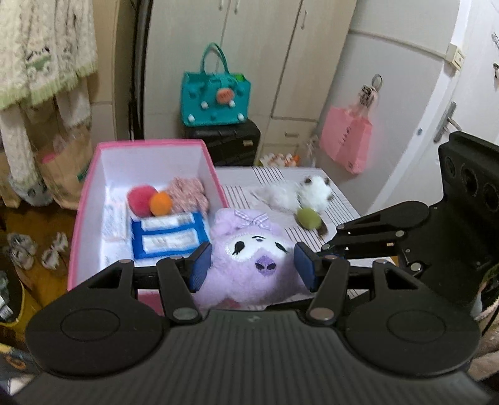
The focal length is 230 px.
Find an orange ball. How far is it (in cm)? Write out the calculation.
Location: (161, 202)
Opposite edges: (161, 191), (161, 216)
Span in the image = 216 - 191 = 25 px
Physical span: about 4.2 cm
Distance from the camera = focal length * physical span / span in the image = 230 * 4.2 / 25 = 38.6 cm
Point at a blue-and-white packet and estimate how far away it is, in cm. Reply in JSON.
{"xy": [170, 238], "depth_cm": 35.7}
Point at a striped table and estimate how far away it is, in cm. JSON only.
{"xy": [340, 199], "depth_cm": 58.4}
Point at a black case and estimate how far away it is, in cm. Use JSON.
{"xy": [231, 143], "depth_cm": 104.2}
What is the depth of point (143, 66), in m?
0.691
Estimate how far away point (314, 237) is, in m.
0.458
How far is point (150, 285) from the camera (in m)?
0.090
